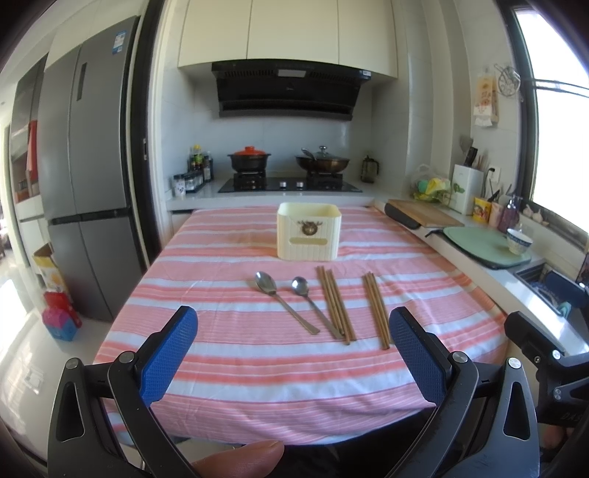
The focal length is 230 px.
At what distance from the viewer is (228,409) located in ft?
0.757

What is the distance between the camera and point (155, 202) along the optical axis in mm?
881

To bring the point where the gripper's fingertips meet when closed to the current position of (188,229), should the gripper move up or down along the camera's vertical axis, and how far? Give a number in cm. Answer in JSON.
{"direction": "up", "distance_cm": 8.3}

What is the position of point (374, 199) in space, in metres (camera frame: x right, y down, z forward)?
(0.410, -0.220, 1.077)

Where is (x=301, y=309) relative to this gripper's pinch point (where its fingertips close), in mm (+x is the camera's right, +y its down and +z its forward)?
(18, 93, 297)

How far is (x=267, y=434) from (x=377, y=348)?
0.221 metres

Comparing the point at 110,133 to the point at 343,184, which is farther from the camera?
the point at 343,184

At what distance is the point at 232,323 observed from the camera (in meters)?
0.381

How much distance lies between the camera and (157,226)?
3.044ft

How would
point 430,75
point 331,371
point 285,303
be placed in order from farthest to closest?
point 430,75 → point 285,303 → point 331,371

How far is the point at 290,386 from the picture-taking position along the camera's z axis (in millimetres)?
270

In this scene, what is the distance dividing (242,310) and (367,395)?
10.75 inches

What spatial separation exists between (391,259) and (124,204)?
45.12 inches

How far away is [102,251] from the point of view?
937 millimetres

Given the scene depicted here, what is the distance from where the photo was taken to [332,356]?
1.045ft

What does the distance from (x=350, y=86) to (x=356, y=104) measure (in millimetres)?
236

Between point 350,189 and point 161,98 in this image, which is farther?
point 350,189

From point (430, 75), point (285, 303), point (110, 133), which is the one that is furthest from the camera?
point (430, 75)

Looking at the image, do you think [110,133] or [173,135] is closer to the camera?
[110,133]

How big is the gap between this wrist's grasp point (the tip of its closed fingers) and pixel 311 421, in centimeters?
23.1

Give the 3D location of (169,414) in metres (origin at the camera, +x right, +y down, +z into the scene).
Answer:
(-0.165, 0.230, 0.207)

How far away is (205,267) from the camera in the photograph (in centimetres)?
54.8

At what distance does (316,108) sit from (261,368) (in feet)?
4.846

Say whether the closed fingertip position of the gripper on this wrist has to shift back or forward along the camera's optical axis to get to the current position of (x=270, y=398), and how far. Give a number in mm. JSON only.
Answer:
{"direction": "forward", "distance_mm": 121}

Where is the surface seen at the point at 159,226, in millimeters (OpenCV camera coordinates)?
(-619, -80, 933)

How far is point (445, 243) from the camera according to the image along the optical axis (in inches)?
23.36

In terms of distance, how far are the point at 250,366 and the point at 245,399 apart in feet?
0.193
